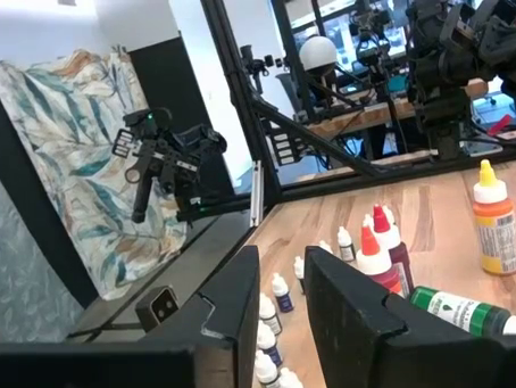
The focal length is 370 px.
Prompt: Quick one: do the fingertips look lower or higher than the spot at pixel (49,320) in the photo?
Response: Higher.

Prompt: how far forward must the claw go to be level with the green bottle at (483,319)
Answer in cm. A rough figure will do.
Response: Around 14 cm.

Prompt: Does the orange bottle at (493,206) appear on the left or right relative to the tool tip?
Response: Right.

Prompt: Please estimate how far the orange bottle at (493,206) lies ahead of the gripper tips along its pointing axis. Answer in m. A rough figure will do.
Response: Around 0.24 m.

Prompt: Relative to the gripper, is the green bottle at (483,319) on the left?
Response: No.

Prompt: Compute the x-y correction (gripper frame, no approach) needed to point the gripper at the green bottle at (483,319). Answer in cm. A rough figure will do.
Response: 17 cm right, 13 cm down.

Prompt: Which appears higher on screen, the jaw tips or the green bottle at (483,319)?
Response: The jaw tips.

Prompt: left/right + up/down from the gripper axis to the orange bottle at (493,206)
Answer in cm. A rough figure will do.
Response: 22 cm right, 7 cm down.

